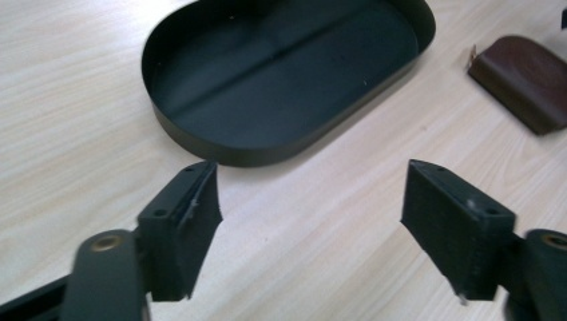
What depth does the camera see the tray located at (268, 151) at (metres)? 0.196
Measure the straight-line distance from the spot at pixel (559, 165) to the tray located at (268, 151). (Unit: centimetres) 27.5
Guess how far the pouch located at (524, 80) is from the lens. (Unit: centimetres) 27.3
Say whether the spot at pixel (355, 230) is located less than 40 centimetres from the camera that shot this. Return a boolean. true
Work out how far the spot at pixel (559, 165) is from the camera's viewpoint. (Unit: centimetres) 26.7
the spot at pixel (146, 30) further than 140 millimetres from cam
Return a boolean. true
